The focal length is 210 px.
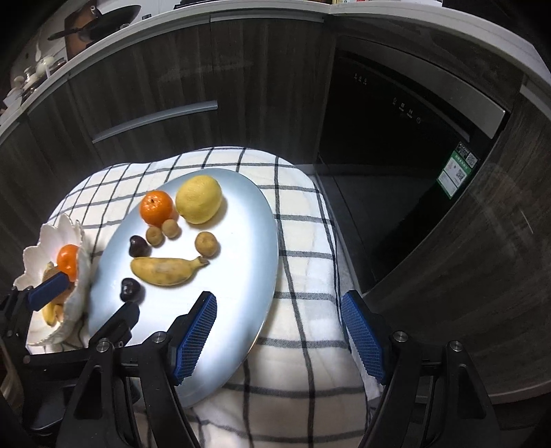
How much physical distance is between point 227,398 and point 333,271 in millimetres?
181

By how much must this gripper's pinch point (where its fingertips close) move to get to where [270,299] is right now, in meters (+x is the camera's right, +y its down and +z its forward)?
(-0.009, 0.020, 0.060)

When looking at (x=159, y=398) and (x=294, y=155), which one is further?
(x=294, y=155)

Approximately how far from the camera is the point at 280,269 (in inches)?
9.28

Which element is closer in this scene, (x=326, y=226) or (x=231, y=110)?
(x=326, y=226)

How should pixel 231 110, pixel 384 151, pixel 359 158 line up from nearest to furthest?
pixel 384 151, pixel 359 158, pixel 231 110

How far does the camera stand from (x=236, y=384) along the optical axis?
0.16 metres

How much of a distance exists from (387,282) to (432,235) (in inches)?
7.82

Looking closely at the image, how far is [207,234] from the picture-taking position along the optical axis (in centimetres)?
22.6

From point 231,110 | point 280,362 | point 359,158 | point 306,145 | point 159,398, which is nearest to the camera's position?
point 159,398

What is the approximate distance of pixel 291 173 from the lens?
1.067 feet

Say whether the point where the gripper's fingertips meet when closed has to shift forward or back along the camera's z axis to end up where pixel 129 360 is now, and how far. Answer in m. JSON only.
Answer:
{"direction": "back", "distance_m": 0.074}

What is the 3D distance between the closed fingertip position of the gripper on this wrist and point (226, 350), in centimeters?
9.5

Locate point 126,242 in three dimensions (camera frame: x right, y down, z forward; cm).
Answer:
(-20.4, 0.7, 23.1)

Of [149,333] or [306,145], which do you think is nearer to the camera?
[149,333]

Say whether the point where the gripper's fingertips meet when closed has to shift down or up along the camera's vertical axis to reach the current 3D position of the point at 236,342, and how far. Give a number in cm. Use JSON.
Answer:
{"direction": "down", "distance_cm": 6.0}

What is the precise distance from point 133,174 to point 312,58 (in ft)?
2.16

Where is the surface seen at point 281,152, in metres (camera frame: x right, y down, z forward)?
(0.009, -0.368, 0.873)

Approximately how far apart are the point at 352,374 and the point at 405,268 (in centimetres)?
30.5

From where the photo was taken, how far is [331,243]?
0.26 m

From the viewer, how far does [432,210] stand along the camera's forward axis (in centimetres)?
29.9

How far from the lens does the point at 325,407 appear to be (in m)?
0.15

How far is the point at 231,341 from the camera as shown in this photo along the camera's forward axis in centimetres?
17.9

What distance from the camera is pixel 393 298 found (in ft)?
1.45

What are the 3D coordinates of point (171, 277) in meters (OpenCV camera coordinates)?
(-0.112, 0.042, 0.199)

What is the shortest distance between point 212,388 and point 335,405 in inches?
4.63

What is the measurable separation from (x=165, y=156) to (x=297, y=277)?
83.3cm
